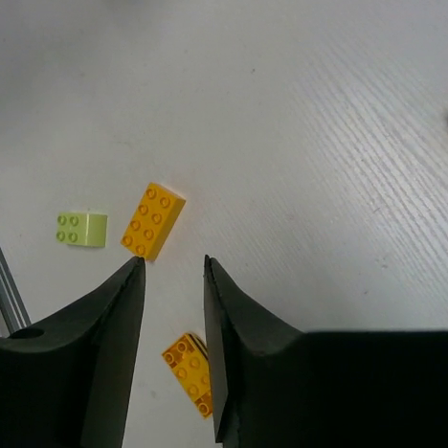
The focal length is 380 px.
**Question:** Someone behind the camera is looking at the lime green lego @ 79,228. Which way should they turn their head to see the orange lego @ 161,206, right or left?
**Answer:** right

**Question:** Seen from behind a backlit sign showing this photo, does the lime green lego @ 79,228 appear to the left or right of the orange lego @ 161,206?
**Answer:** right

